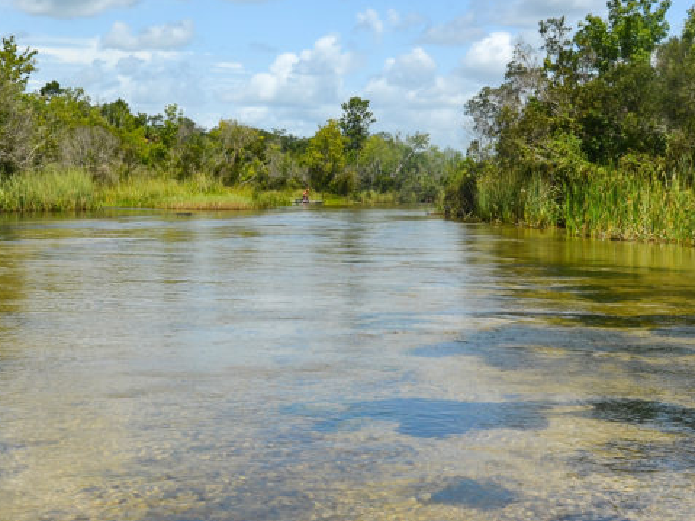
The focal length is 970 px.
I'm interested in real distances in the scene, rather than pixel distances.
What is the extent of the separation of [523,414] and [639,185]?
1812 centimetres

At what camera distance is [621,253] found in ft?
59.7

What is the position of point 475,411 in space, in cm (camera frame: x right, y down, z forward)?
(65, 77, 527)

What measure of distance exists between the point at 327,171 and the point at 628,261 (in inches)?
1647

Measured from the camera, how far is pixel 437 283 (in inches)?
465

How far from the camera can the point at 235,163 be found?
46000 millimetres

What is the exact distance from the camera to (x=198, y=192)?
40403 millimetres

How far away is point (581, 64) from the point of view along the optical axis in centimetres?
2934

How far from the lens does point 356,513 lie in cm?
357

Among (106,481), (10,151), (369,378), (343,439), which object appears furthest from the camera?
(10,151)

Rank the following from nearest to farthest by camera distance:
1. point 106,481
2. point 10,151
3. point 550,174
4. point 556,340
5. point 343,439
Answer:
1. point 106,481
2. point 343,439
3. point 556,340
4. point 550,174
5. point 10,151

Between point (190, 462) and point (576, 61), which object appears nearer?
point (190, 462)

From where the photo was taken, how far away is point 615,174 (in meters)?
23.8

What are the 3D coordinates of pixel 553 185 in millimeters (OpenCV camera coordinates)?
(5509, -2088, 27233)

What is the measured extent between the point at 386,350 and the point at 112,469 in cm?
331

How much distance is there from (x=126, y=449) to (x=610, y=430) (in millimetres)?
2337

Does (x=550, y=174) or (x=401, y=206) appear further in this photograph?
(x=401, y=206)

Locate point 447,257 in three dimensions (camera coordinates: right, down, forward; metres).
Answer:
(1.57, -0.07, 16.02)

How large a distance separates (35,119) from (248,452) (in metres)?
34.0

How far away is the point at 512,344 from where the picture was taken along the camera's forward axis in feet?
24.7

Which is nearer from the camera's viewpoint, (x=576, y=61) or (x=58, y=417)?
(x=58, y=417)

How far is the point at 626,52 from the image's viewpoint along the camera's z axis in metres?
42.4

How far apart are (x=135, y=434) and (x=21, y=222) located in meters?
22.3
